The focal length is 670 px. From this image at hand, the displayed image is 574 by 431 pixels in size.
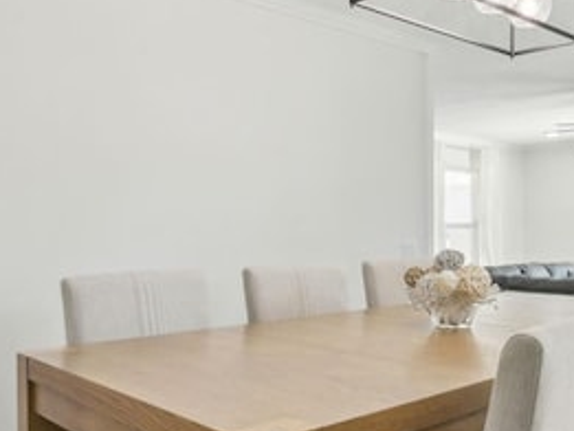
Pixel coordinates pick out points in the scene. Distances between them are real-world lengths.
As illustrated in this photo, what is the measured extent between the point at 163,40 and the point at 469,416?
229 centimetres

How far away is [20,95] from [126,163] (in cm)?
51

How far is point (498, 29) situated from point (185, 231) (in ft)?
7.11

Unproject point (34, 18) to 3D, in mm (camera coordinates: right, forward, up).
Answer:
(-976, 2665, 757)

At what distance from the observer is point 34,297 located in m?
2.64

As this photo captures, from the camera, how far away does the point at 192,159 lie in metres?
3.15

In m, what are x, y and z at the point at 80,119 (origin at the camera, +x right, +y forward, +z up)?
(-0.84, 2.78, 0.39)

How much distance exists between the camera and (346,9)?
366 cm

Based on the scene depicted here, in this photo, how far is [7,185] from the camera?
2.59 m

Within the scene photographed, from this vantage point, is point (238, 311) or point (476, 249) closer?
point (238, 311)

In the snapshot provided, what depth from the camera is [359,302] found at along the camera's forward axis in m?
3.95

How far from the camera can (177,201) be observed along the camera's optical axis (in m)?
3.10

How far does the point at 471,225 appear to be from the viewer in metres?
8.23

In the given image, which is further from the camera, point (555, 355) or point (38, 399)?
point (38, 399)

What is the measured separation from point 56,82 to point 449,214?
240 inches

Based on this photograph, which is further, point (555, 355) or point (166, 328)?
point (166, 328)

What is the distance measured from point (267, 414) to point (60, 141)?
1.93 m

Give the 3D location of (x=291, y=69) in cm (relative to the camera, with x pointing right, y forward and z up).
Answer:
(3, 357, 76)

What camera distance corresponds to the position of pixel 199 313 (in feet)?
7.44

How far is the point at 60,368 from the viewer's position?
1.48m

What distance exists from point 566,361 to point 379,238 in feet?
10.5

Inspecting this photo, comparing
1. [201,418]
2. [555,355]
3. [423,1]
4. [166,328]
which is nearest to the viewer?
[555,355]

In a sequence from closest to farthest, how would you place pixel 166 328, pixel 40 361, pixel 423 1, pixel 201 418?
pixel 201 418 < pixel 40 361 < pixel 166 328 < pixel 423 1
